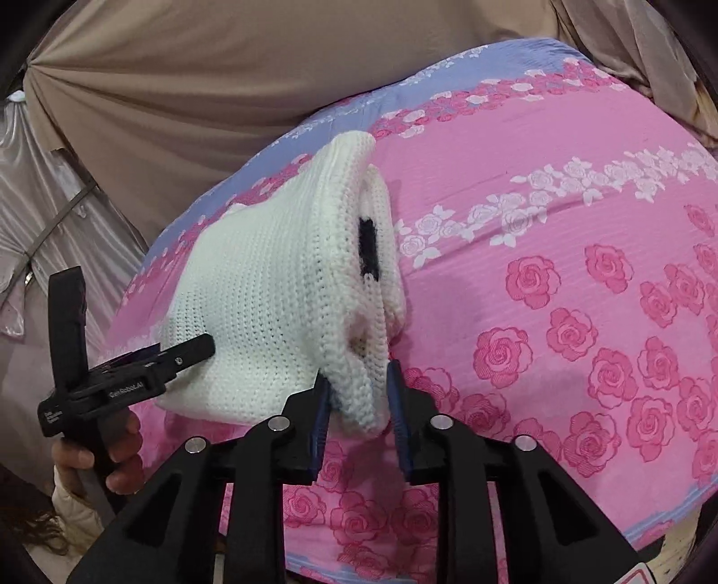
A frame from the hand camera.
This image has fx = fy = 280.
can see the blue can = Nope
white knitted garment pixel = <269, 288>
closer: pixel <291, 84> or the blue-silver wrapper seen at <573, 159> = Not in this picture
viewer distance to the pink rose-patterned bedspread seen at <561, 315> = 127 millimeters
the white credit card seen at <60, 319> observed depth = Not found
